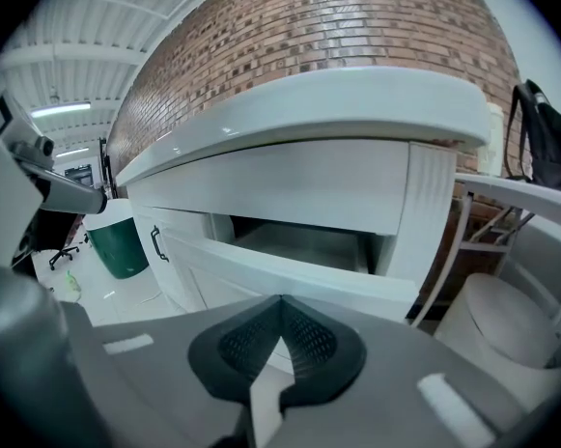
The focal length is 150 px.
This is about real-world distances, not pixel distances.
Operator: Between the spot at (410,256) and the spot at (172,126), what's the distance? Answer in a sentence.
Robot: Taking depth into account, the spot at (410,256) and the spot at (172,126) are 1.472 m apart.
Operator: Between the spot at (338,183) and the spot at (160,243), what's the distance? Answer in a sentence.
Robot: Taking depth into account, the spot at (338,183) and the spot at (160,243) are 0.533 m apart.
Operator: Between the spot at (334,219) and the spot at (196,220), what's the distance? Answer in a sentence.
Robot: Taking depth into account, the spot at (334,219) and the spot at (196,220) are 0.248 m apart.
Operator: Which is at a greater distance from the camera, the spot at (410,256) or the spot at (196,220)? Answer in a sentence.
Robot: Between the spot at (410,256) and the spot at (196,220), the more distant from the lens is the spot at (196,220).
